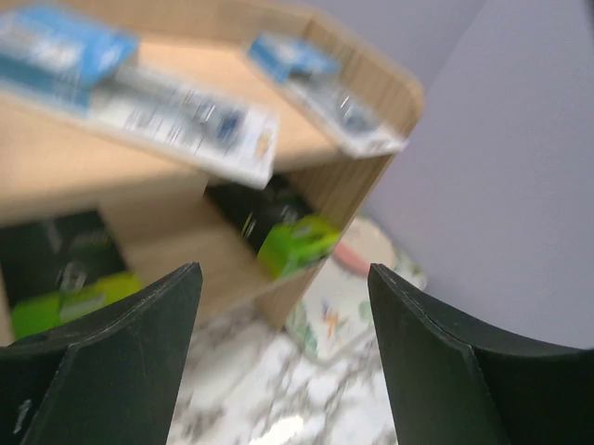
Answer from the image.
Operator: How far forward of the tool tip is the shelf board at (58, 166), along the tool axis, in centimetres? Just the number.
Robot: 6.2
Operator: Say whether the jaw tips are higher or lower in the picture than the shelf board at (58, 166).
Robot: lower
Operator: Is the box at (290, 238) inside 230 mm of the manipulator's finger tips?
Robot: no
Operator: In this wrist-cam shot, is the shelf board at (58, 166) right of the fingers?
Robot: no
